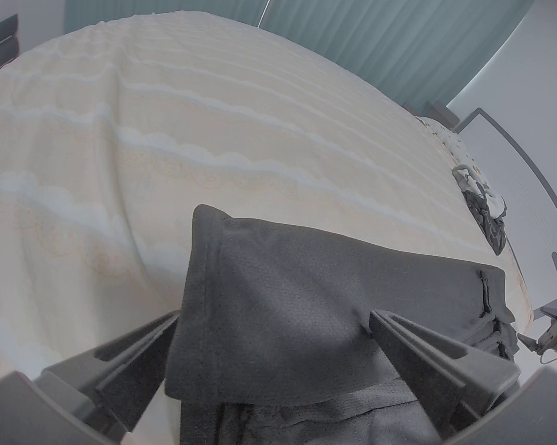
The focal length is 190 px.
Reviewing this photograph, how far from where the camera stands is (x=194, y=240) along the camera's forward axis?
0.09 metres

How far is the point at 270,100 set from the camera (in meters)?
0.21

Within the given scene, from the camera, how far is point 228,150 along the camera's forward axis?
0.14m

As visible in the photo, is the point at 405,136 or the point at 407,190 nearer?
the point at 407,190

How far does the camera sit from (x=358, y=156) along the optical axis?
0.750 ft

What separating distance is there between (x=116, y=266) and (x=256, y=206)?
0.271ft

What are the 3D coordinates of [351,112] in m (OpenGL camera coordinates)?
(0.145, 0.220, -0.335)

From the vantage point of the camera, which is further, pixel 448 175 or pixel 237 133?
pixel 448 175

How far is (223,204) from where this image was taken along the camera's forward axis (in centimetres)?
11.0

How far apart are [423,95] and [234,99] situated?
1963 millimetres

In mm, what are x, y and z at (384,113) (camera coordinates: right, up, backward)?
(338, 350, -513)

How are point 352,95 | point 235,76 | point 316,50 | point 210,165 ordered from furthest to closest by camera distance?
point 316,50
point 352,95
point 235,76
point 210,165

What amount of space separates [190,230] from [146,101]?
0.13m

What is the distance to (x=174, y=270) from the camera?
80mm

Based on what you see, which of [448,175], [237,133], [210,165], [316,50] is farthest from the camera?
[316,50]

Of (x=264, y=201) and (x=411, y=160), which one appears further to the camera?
(x=411, y=160)

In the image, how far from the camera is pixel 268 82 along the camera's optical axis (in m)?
0.24

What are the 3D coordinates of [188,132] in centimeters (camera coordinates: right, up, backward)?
(-6.8, 6.8, -12.8)

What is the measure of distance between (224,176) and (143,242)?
0.07m

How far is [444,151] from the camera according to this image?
0.80 m

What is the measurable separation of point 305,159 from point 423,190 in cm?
25.7

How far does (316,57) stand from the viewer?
0.66m

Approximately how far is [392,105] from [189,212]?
1.12 meters
